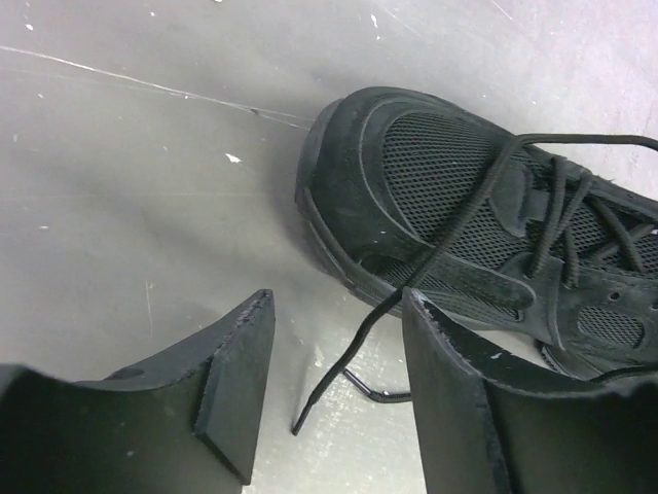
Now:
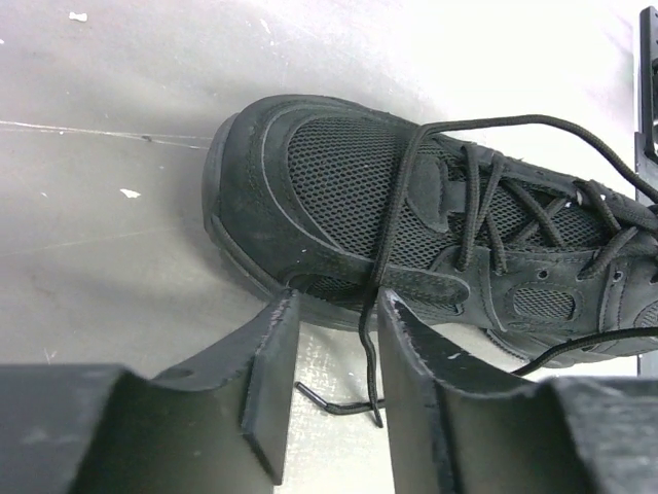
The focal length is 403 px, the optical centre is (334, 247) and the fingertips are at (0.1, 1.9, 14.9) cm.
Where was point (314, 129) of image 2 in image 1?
[410, 121]
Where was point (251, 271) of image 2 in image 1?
[329, 244]
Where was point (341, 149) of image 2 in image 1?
[434, 144]
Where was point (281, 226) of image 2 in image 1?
[366, 206]
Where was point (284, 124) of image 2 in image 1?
[384, 113]
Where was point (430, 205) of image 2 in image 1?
[510, 209]
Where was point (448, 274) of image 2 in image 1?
[517, 278]
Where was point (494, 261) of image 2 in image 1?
[565, 274]
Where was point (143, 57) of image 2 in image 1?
[262, 39]
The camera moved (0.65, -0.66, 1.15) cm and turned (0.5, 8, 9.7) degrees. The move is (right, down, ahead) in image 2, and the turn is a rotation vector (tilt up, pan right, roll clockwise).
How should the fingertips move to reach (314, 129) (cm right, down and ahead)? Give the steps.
In image 1: (410, 121)
Lens distortion: small, but the parallax is too slight for a reliable depth
Depth by eye ~ 13.8 cm
Right of the camera = (x - centre x) * depth / focal length = (314 - 334) * 13.8 / 403 = -0.7 cm
Down from the camera = (y - centre y) * depth / focal length = (129 - 247) * 13.8 / 403 = -4.0 cm
From the fingertips = (right, down, depth) - fingertips = (-0.7, -4.0, 13.8) - (0.1, 1.9, 14.9) = (-0.8, -5.9, -1.1) cm
Would closing now pinch that exact spot? no
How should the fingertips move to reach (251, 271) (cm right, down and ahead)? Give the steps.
In image 1: (329, 244)
Lens distortion: small
With the camera's turn undone = (329, 244) rotated by (-0.5, -8, -9.7) degrees = (272, 253)
Shift in x = 272 - 251 = 21 px
Pixels from centre = 272 - 334 = -62 px
Depth = (focal length * move right - pixels from centre * move ahead) / shift = (403 * 0.65 - (-62) * 1.15) / 21 = (261.95 - (-71.3)) / 21 = 333.25 / 21 = 15.9 cm
Right of the camera = (x - centre x) * depth / focal length = (251 - 334) * 15.9 / 403 = -3.3 cm
Down from the camera = (y - centre y) * depth / focal length = (271 - 247) * 15.9 / 403 = 0.9 cm
From the fingertips = (right, down, depth) - fingertips = (-3.3, 0.9, 15.9) - (0.1, 1.9, 14.9) = (-3.4, -1.0, 1.0) cm
Would closing now pinch that exact spot? maybe
